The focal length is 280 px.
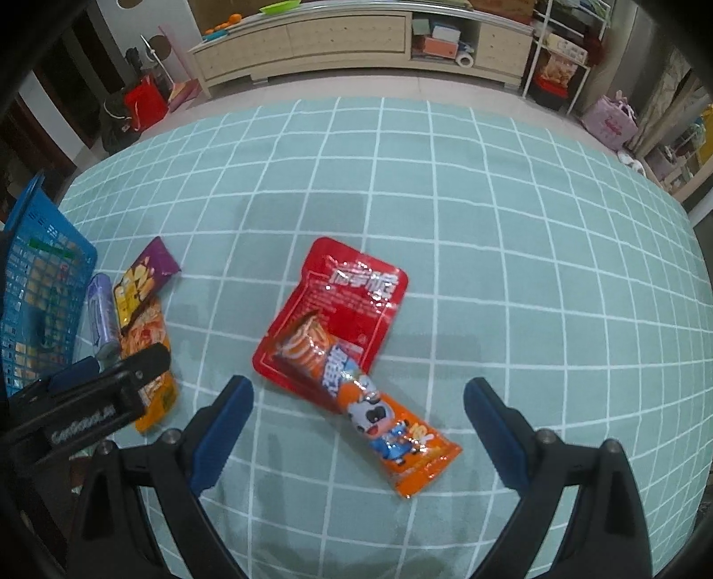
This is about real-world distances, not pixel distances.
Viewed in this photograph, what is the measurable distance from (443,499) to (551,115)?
1.51 m

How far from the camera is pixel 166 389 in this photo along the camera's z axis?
0.448 ft

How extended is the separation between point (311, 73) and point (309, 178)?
1.33 meters

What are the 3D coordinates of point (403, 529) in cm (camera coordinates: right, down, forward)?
(2.3, 11.9, 10.6)

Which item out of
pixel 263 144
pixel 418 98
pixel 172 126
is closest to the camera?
pixel 263 144

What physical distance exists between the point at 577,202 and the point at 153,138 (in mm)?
502

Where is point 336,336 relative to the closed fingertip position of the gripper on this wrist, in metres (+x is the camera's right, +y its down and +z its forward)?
(-0.012, -0.019, 0.009)

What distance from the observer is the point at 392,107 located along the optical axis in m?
0.21

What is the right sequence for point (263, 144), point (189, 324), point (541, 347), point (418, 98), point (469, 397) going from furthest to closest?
point (418, 98) > point (263, 144) > point (189, 324) > point (541, 347) > point (469, 397)

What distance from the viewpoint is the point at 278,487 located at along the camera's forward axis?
119mm

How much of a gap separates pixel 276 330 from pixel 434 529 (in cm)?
13.9

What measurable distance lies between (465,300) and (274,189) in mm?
152

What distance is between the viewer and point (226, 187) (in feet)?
0.63

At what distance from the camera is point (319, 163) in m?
0.19

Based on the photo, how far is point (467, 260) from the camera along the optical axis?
15.3cm

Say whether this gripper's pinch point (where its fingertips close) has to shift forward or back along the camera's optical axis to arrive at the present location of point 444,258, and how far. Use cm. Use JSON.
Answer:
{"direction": "forward", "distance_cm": 2.5}

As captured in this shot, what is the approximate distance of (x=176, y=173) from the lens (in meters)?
0.21

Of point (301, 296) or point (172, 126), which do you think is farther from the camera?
point (172, 126)

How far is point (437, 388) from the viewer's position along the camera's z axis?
0.13 metres

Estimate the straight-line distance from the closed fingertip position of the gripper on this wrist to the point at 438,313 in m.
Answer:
0.05

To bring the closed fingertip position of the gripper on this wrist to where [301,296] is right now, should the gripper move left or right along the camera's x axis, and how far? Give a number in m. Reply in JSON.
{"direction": "left", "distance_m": 0.032}

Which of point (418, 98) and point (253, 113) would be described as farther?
point (418, 98)

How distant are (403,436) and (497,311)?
0.09 m

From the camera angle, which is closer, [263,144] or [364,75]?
[263,144]

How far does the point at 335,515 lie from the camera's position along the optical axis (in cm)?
11.2

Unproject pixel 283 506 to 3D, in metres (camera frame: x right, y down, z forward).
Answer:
(-0.041, 0.111, 0.115)

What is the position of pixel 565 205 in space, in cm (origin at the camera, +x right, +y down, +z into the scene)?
(16.5, -7.8, 16.1)
